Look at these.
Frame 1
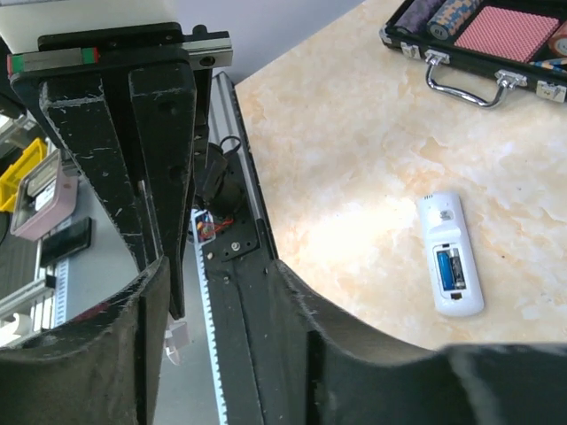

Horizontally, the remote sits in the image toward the right.
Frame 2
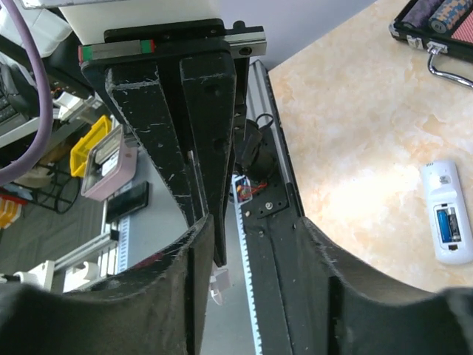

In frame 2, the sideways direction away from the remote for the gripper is left.
